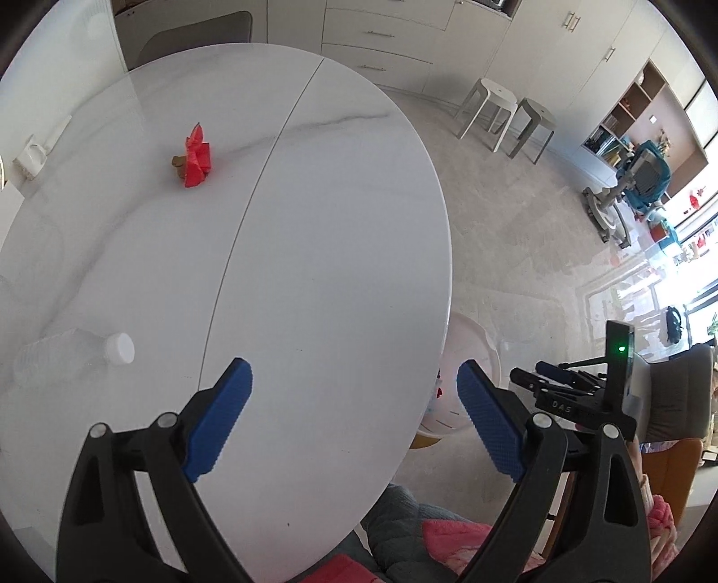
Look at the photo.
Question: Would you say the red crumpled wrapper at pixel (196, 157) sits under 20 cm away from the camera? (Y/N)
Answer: N.

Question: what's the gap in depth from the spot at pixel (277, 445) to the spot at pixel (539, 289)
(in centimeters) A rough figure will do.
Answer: 102 cm.

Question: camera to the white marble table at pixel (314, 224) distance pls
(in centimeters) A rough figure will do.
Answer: 30 cm.

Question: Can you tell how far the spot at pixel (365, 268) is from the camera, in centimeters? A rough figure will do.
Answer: 28 cm.

